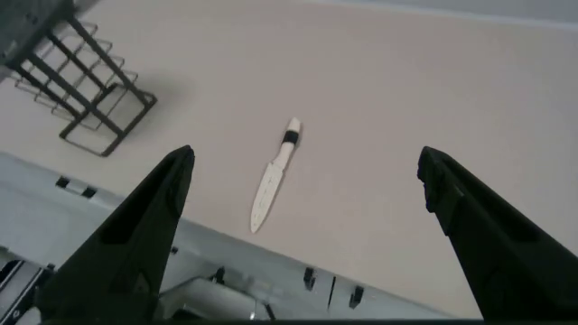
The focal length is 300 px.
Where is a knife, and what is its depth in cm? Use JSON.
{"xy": [275, 166], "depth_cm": 43.7}
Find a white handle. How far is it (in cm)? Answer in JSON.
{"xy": [293, 127], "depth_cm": 46.6}
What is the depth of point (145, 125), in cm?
51.7
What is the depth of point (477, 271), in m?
0.087
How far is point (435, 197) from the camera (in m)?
0.112
